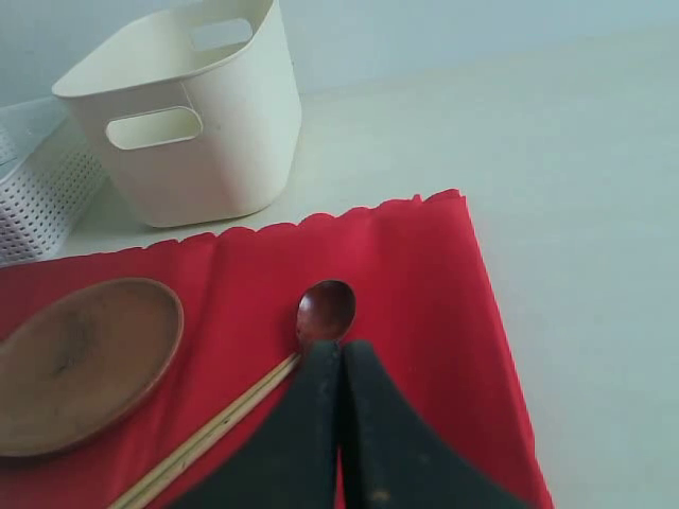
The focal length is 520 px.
**I want to know how far point x=468, y=55 is from the camera. Answer in cm.**
64.6

**I want to know how far point x=135, y=270 is from the camera. Answer in cm.**
45.0

**I want to know how far point x=16, y=283 is from the camera. Answer in cm.**
47.3

**I want to know how far point x=21, y=217 is from the camera. Answer in cm.**
47.5

**I want to know how far point x=169, y=48 is from the camera. Answer in cm.**
60.6

**I want to know how far point x=539, y=60 is from the camera. Answer in cm.**
60.5

**I'd like the distance from the camera to point x=153, y=304. Answer in cm.**
39.7

**how far is point x=468, y=55 from point x=169, y=48 in real life
Answer in cm.**
35.7

